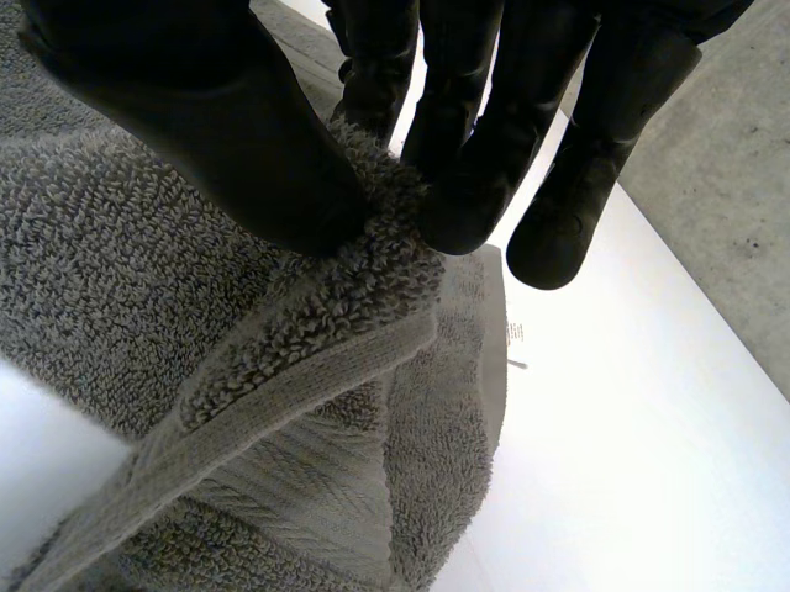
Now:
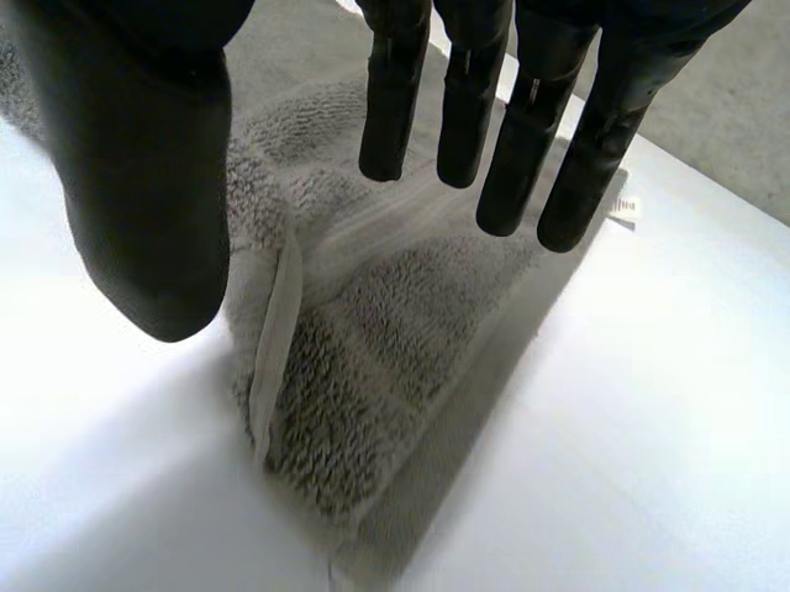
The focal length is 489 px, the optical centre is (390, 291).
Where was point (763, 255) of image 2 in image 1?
[777, 472]
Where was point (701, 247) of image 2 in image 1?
[716, 447]
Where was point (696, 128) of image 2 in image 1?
[765, 317]
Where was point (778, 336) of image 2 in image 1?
[751, 568]
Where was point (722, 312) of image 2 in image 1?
[705, 525]
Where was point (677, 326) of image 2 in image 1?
[653, 527]
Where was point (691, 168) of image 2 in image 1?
[746, 351]
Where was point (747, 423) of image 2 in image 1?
out of view
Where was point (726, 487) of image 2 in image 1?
out of view
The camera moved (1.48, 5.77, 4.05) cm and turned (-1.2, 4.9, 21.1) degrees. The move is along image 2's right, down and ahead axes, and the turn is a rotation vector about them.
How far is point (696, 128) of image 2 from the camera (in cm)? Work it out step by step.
Match in image 1: (765, 317)
Lens distortion: small
With the camera's turn undone = (765, 317) rotated by (1.2, -4.9, -21.1) degrees = (688, 184)
Shift in y = 184 - 128 = 56 px
Pixels from centre = 184 - 291 = -107 px
Depth = (focal length × move down - pixels from centre × move ahead) / shift = (489 × 5.77 - (-107) × 4.05) / 56 = (2821.53 - (-433.35)) / 56 = 3254.88 / 56 = 58.1 cm
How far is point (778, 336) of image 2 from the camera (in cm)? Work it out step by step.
Match in image 1: (751, 568)
Lens distortion: small
With the camera's turn undone = (751, 568) rotated by (1.2, -4.9, -21.1) degrees = (755, 408)
Shift in y = 408 - 336 = 72 px
Pixels from centre = 408 - 291 = 117 px
Depth = (focal length × move down - pixels from centre × move ahead) / shift = (489 × 5.77 - 117 × 4.05) / 72 = (2821.53 - 473.85) / 72 = 2347.68 / 72 = 32.6 cm
